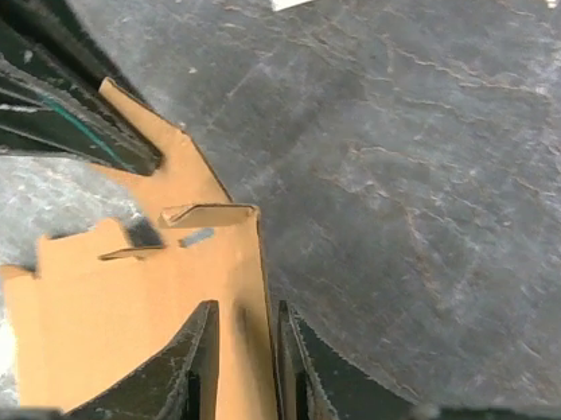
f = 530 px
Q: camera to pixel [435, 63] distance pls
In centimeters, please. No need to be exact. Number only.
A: 23
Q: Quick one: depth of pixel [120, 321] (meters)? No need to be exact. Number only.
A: 0.26
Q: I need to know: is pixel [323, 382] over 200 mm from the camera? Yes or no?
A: no
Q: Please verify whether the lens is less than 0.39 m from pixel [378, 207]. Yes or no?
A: yes
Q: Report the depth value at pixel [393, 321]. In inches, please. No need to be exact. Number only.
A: 9
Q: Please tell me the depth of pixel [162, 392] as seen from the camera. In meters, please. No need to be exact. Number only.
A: 0.08
